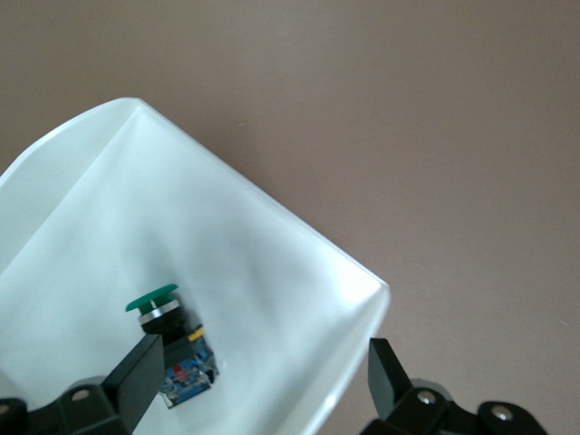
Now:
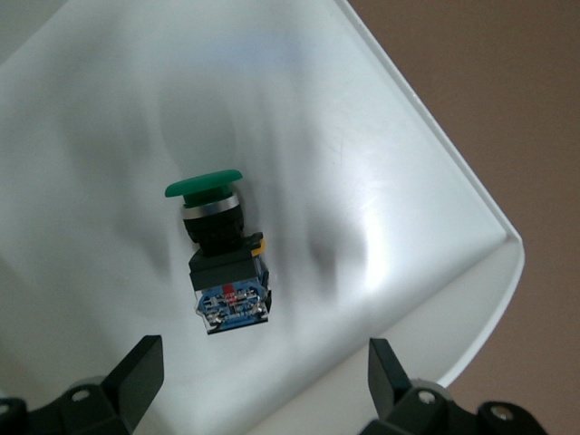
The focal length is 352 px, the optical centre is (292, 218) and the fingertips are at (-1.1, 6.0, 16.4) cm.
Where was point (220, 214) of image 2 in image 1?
[164, 315]
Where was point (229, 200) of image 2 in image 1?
[170, 304]
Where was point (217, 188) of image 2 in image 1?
[159, 298]
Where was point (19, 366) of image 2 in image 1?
out of view
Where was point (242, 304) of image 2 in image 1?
[189, 378]
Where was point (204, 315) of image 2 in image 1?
[164, 394]
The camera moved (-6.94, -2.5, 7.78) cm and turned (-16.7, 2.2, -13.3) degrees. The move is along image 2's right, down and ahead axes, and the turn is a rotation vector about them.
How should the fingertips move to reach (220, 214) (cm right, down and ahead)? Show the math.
In image 1: (164, 315)
Lens distortion: small
Without the rotation = (164, 315) rotated by (16.7, -2.2, 13.3) degrees = (145, 179)
Disparity in x = 145 - 220 = -75 px
Pixels from centre = 145 - 292 = -147 px
Depth = (focal length × move right - pixels from centre × move ahead) / disparity = (352 × (-6.94) - (-147) × 7.78) / (-75) = (-2442.88 - (-1143.66)) / (-75) = -1299.22 / (-75) = 17.3 cm
Right of the camera = (x - centre x) × depth / focal length = (220 - 292) × 17.3 / 352 = -3.5 cm
Down from the camera = (y - centre y) × depth / focal length = (214 - 218) × 17.3 / 352 = -0.2 cm
From the fingertips = (right, down, depth) - fingertips = (-3.5, -0.2, 17.3) - (-1.1, 6.0, 16.4) = (-2.4, -6.2, 0.9) cm
Between the fingers? no
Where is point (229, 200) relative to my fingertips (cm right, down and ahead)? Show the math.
In image 1: (170, 304)
Lens distortion: small
Without the rotation = (170, 304) rotated by (16.7, -2.2, 13.3) degrees = (152, 169)
Disparity in x = 152 - 229 = -77 px
Pixels from centre = 152 - 292 = -140 px
Depth = (focal length × move right - pixels from centre × move ahead) / disparity = (352 × (-6.94) - (-140) × 7.78) / (-77) = (-2442.88 - (-1089.2)) / (-77) = -1353.68 / (-77) = 17.6 cm
Right of the camera = (x - centre x) × depth / focal length = (229 - 292) × 17.6 / 352 = -3.2 cm
Down from the camera = (y - centre y) × depth / focal length = (200 - 218) × 17.6 / 352 = -0.9 cm
From the fingertips = (right, down, depth) - fingertips = (-3.2, -0.9, 17.6) - (-1.1, 6.0, 16.4) = (-2.1, -6.9, 1.2) cm
Between the fingers? no
